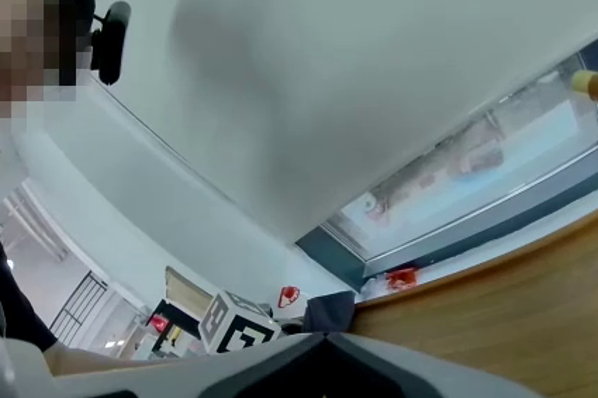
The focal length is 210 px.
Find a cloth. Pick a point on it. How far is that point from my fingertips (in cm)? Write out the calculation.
Where the fingertips would meet: pixel (316, 329), depth ≈ 10.7 cm
Cloth: pixel (329, 308), depth ≈ 34.2 cm
Forward = object depth - fingertip depth = 34.2 - 10.7 = 23.5 cm
Right of the fingertips ≈ 0.8 cm
Down from the fingertips ≈ 7.9 cm
Straight-line distance = √(forward² + right² + down²) = √(23.5² + 0.8² + 7.9²) = 24.8 cm
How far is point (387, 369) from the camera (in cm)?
6.9
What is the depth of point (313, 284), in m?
0.675
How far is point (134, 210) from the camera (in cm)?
41.6
